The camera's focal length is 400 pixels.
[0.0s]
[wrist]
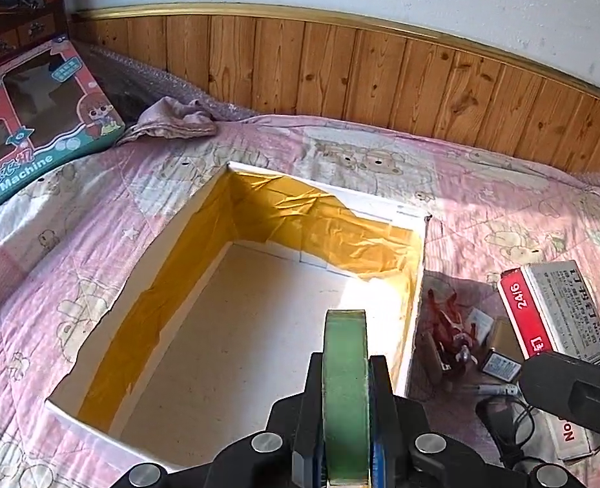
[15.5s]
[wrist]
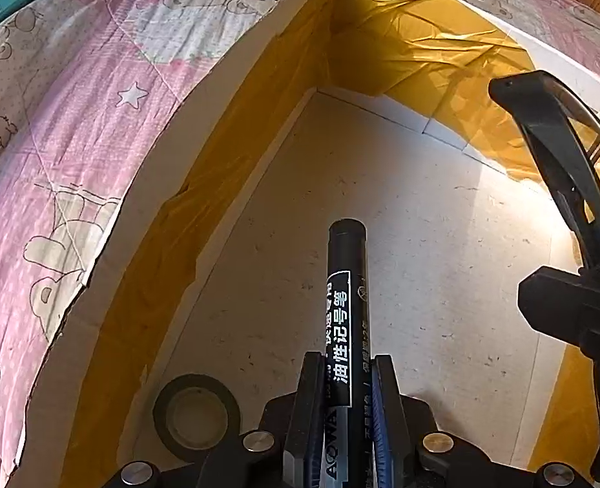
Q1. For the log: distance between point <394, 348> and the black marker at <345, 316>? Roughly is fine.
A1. Straight line: 12 cm.

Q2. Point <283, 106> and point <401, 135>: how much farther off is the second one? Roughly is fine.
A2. Looks like 5 cm.

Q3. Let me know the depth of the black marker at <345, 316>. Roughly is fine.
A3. Estimated at 12 cm.

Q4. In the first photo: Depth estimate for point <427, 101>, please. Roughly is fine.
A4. I'd say 70 cm.

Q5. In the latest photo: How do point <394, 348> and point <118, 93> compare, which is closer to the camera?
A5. The closer one is point <394, 348>.

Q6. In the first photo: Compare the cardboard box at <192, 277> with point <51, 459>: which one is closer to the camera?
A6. It's point <51, 459>.

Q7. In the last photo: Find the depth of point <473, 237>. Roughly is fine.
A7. Looks like 26 cm.

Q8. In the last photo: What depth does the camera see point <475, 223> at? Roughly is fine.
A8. Around 26 cm.

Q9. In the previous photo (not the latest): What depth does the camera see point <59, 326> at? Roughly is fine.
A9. Roughly 39 cm.

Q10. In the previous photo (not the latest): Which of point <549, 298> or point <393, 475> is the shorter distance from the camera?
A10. Should be point <393, 475>.

